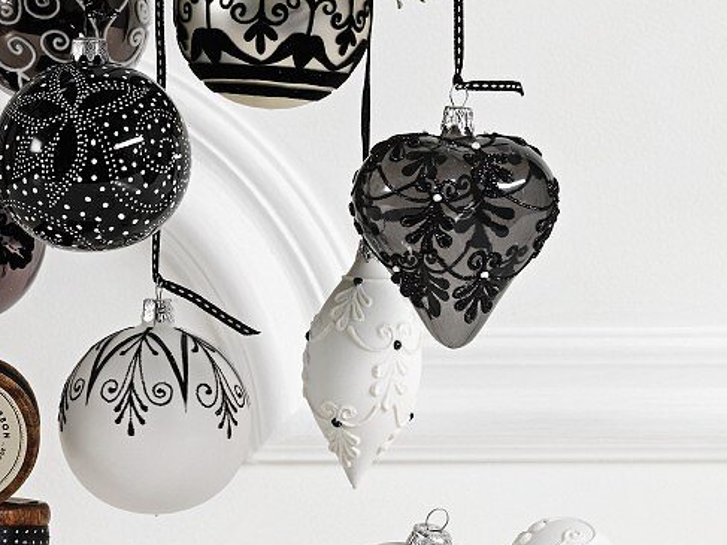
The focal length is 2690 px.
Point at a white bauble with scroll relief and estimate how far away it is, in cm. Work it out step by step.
Pixel: (363, 366)
Edge pixels: (354, 486), (370, 254)
Apparent size = sqrt((370 - 354)^2 + (486 - 254)^2) = 233 px
True size ≈ 9.5 cm
Distance = focal length * true size / apparent size = 2690 * 9.5 / 233 = 109.7 cm
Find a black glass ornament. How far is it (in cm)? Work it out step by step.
Pixel: (454, 218)
Edge pixels: (451, 345), (457, 106)
Apparent size = sqrt((457 - 451)^2 + (345 - 106)^2) = 239 px
True size ≈ 8.8 cm
Distance = focal length * true size / apparent size = 2690 * 8.8 / 239 = 99.0 cm
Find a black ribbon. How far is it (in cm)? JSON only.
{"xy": [157, 235], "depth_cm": 112.6}
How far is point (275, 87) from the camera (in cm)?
112.4
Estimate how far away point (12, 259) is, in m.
1.125
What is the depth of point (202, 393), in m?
1.090
